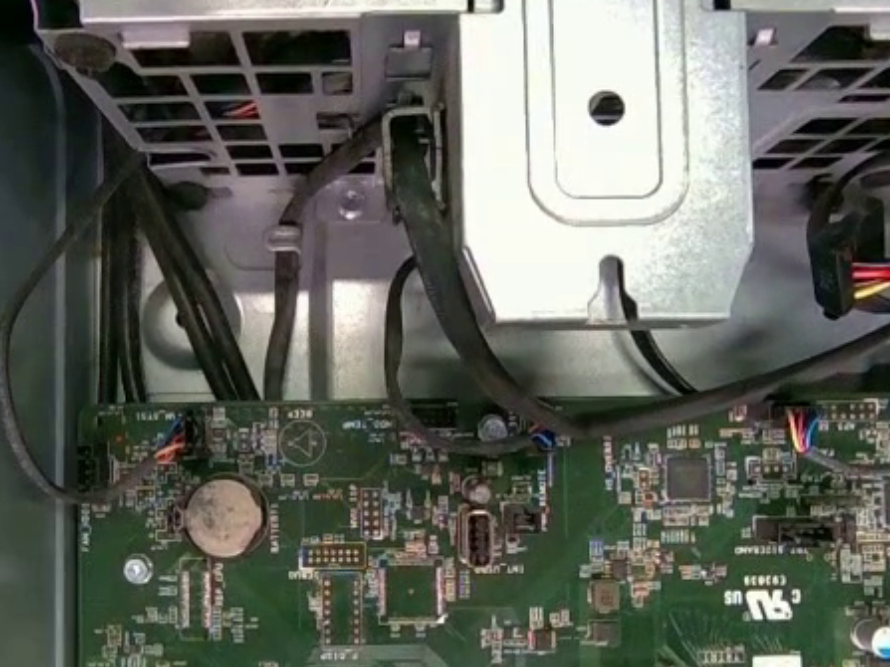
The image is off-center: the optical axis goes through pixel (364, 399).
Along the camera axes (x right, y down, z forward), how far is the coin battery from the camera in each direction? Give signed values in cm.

[-3.6, 3.0, 20.3]

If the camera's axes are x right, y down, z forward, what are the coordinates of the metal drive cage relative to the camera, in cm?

[4.0, -4.8, 13.2]

